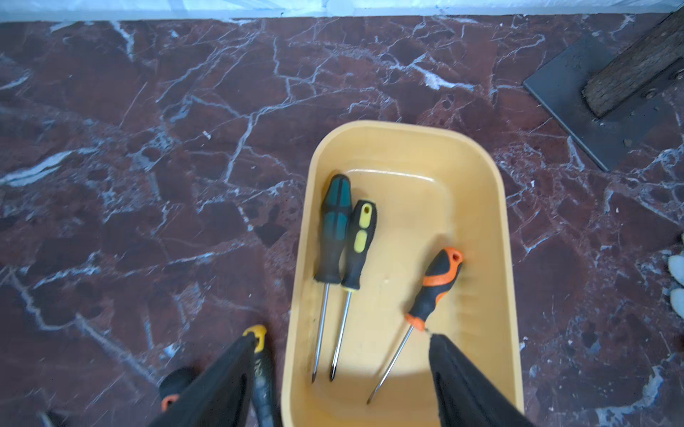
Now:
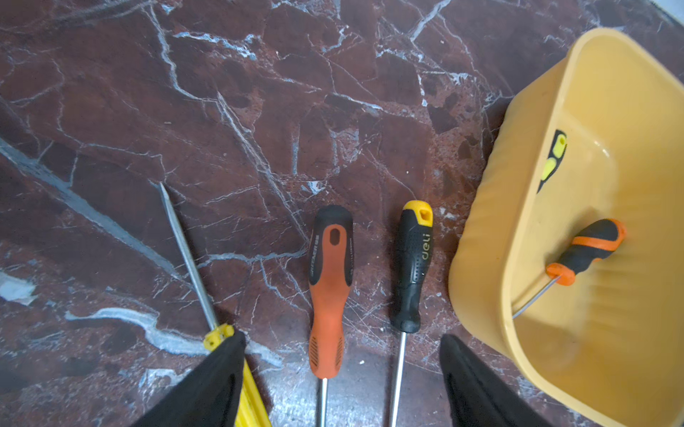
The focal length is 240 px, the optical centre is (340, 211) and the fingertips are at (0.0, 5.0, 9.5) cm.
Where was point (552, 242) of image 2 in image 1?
[405, 289]
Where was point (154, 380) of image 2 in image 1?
out of view
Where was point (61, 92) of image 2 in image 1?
out of view
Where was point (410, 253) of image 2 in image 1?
[249, 379]
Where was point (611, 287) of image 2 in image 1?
[468, 313]
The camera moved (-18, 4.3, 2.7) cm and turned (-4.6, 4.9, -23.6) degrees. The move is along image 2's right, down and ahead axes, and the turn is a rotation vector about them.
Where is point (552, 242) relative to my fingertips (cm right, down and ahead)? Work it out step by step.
Match in image 1: (405, 289)
Lens distortion: small
Without the rotation = (405, 289) rotated by (4.6, -4.9, 23.6) degrees = (351, 282)
Disparity in x = 351 - 552 = -201 px
Pixels from centre = 351 - 340 = 11 px
Depth = (focal length * move right - pixels from centre * move ahead) / disparity = (240 * (-18) - 11 * 2.7) / (-201) = (-4320 - 29.7) / (-201) = -4349.7 / (-201) = 21.6 cm
Right of the camera: about 19.1 cm
Down from the camera: about 2.6 cm
From the fingertips = (right, down, depth) - fingertips = (19.1, 2.6, 21.6) - (0.0, 5.0, 9.5) = (19.1, -2.4, 12.1) cm
Between the fingers? no
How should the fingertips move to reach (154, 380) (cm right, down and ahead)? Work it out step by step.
Match in image 1: out of view, so can't triangulate
Depth by eye: about 14.3 cm
Right of the camera: about -11.2 cm
Down from the camera: about 9.4 cm
From the fingertips = (right, down, depth) - fingertips = (-11.2, 9.4, 14.3) - (0.0, 5.0, 9.5) = (-11.2, 4.4, 4.8) cm
Between the fingers? no
